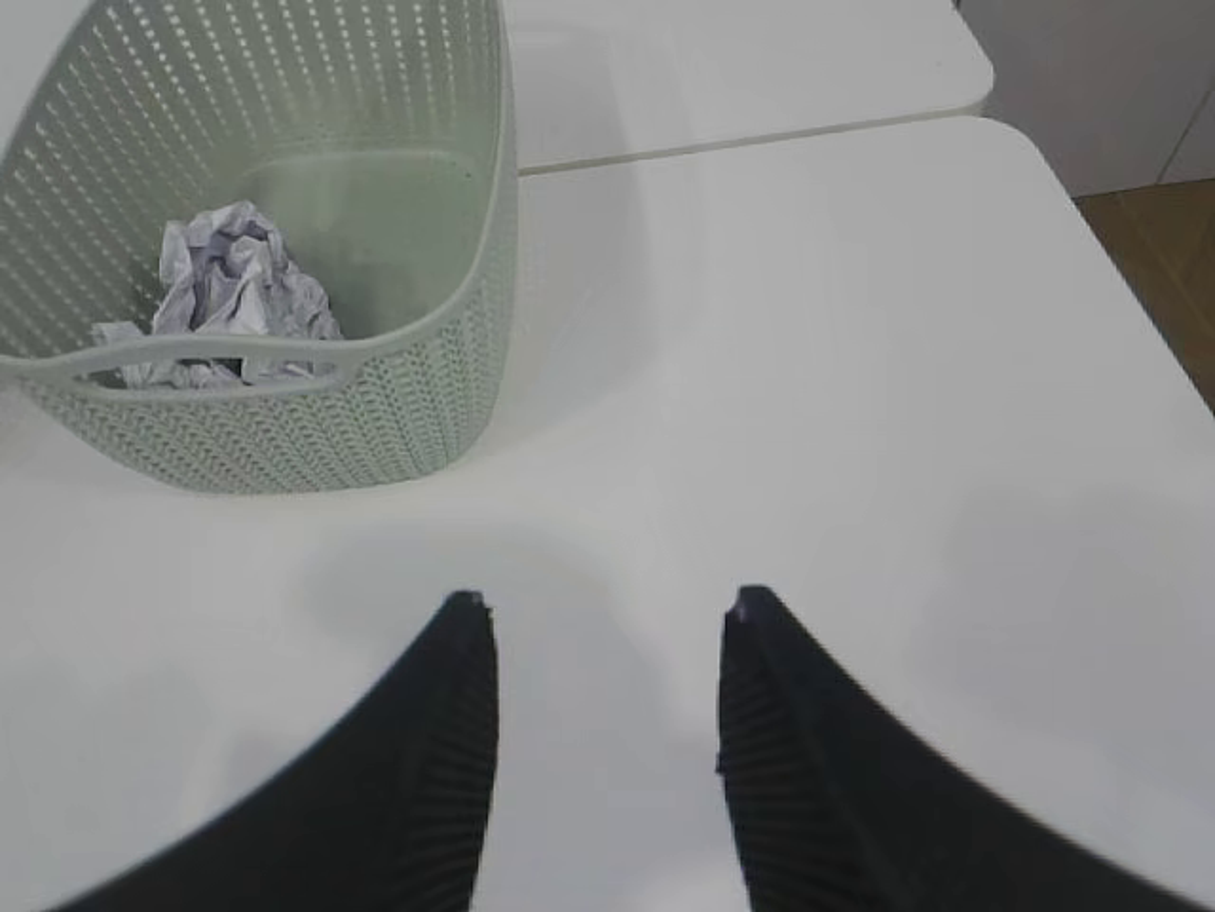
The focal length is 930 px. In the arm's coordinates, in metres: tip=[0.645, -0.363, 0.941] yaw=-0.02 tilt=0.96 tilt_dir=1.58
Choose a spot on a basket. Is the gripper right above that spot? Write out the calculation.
Basket: pixel (352, 114)
Where the gripper would land: (621, 807)
Error right in the picture ≈ -0.112 m
Error up in the picture ≈ 0.287 m
Picture right, in the arm's axes = (cos(yaw), sin(yaw)) = (cos(-0.02), sin(-0.02)) = (1.000, -0.020)
Picture up, in the arm's axes = (-sin(yaw), cos(yaw)) = (0.020, 1.000)
Move = error right × picture right + error up × picture up = -0.112 × (1.000, -0.020) + 0.287 × (0.020, 1.000) = (-0.106, 0.289) m
New position = tip + move = (0.645, -0.363) + (-0.106, 0.289) = (0.539, -0.074) m
Length of the move = √((-0.106)² + 0.289²) = 0.308 m
Lined up (within 0.02 m)? 0.308 ≥ 0.02, so no
